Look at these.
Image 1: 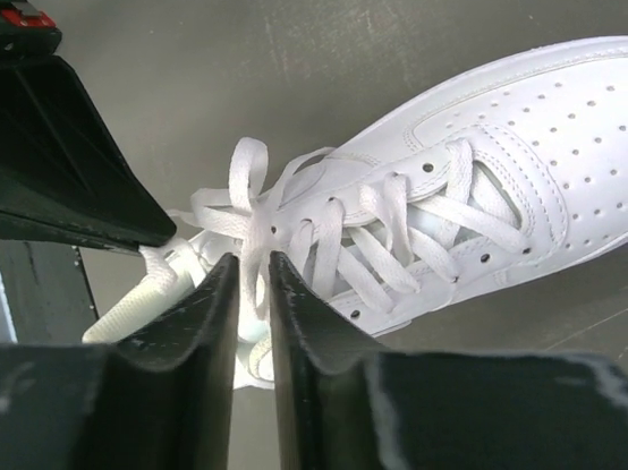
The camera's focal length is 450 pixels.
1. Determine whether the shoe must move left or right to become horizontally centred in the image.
left
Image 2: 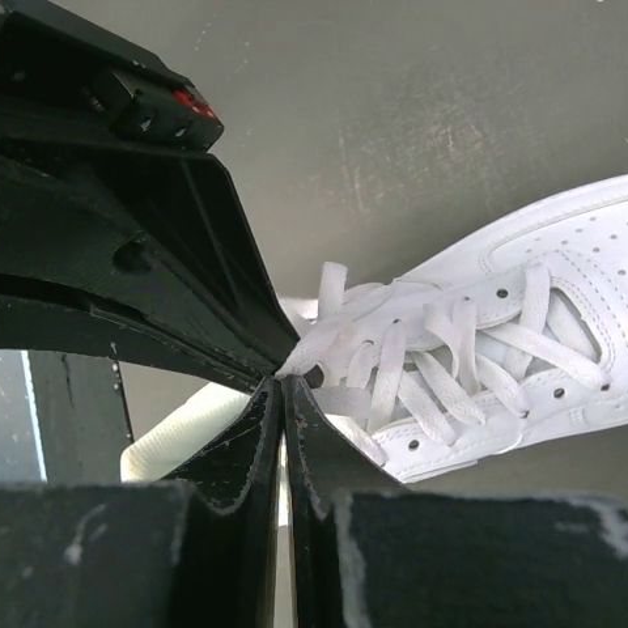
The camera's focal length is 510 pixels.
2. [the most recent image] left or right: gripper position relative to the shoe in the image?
left
